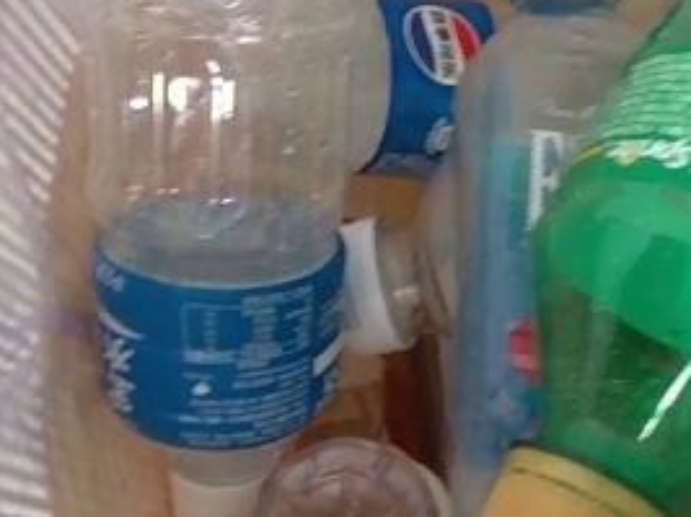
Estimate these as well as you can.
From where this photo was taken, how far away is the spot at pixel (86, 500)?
9.1 inches.
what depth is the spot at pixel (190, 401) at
9.8 inches.
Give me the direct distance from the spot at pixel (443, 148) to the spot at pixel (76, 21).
3.9 inches.
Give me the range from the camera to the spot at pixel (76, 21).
9.8 inches.
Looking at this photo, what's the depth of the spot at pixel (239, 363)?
9.8 inches.
